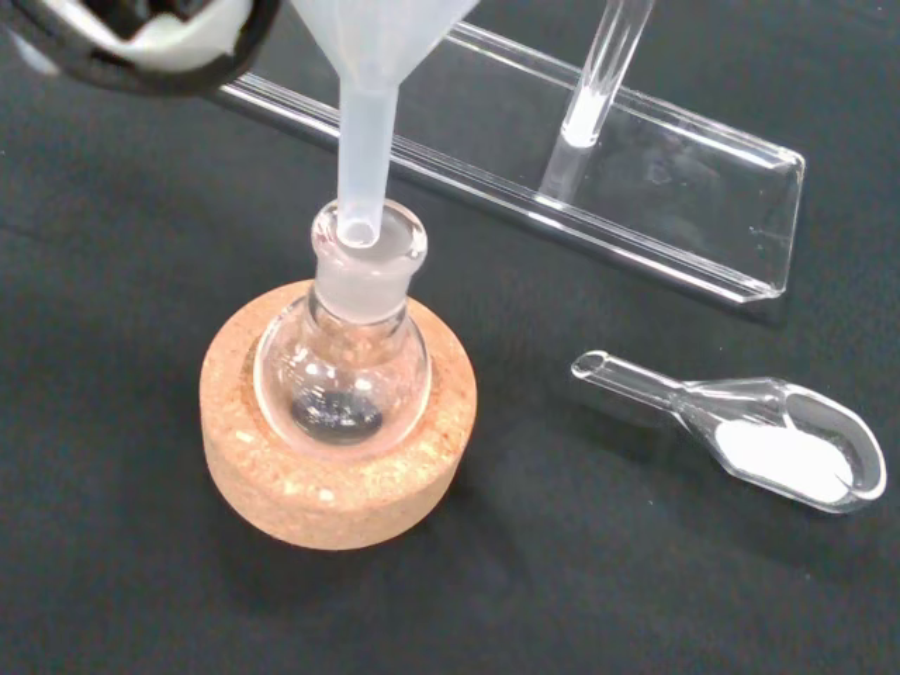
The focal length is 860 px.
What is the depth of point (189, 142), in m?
0.33
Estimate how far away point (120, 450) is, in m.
0.25
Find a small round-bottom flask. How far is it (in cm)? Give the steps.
Position in the image: (342, 369)
Endpoints: (265, 332), (417, 328)
Apparent span = sqrt((417 - 265)^2 + (332 - 328)^2) = 152 px
True span ≈ 4.3 cm
Distance from the camera = focal length * true span / apparent span = 860 * 4.3 / 152 = 24.3 cm
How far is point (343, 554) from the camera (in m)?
0.24
